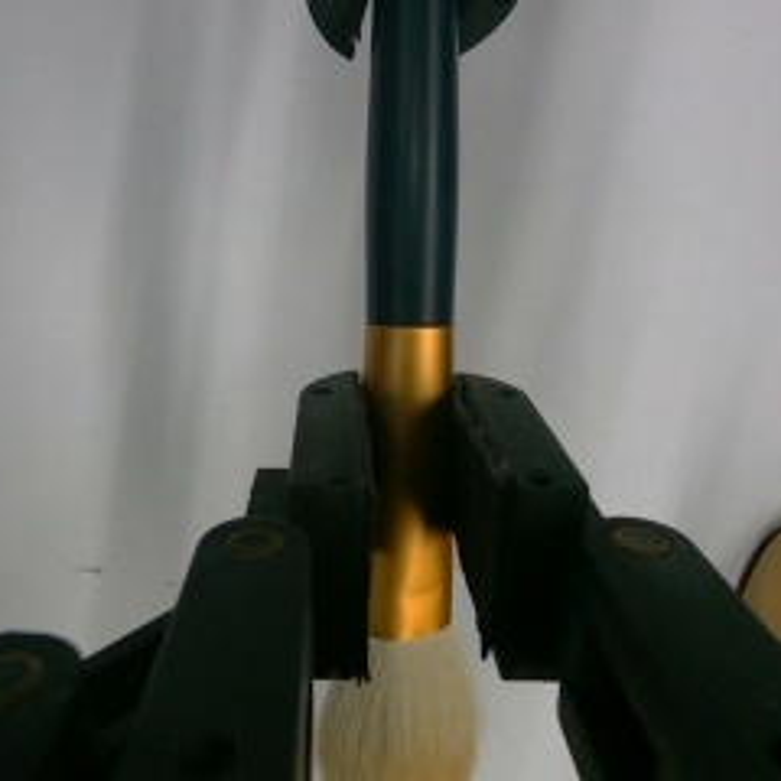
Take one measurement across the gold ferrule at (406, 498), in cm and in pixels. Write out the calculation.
Physical span ≈ 3.9 cm
Endpoints: (406, 327), (406, 639)
Apparent span = 639 − 327 = 312 px
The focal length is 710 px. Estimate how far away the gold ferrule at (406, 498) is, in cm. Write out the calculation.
Depth = focal length × physical span / apparent span = 710 × 3.9 / 312 = 8.9 cm
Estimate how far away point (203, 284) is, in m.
0.16
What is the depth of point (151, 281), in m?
0.15
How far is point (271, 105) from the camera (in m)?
0.15
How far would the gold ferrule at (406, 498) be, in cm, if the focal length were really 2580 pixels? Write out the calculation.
Depth = focal length × physical span / apparent span = 2580 × 3.9 / 312 = 32.2 cm
